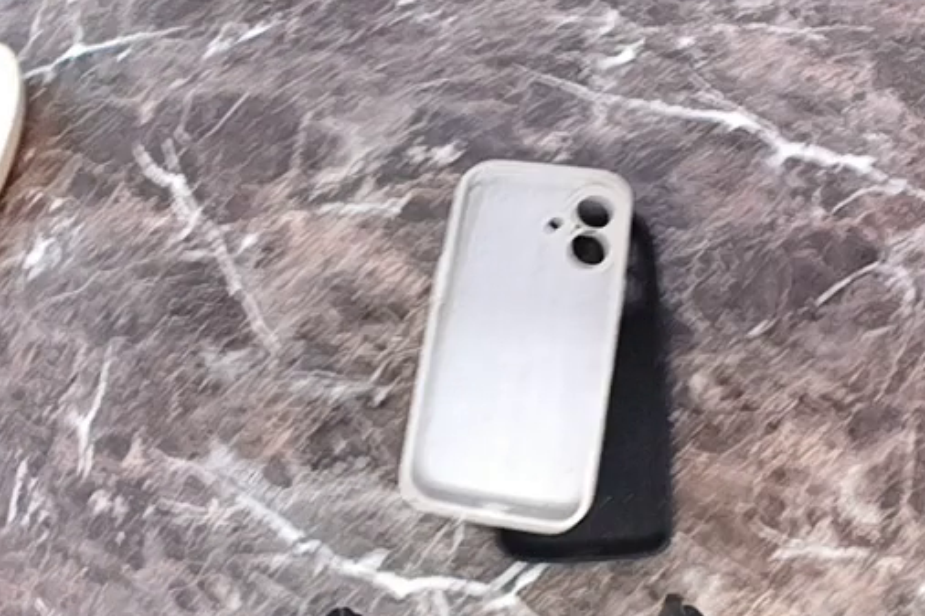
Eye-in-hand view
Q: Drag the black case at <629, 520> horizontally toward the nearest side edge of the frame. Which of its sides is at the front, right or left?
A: right
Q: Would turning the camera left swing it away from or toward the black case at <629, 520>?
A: away from
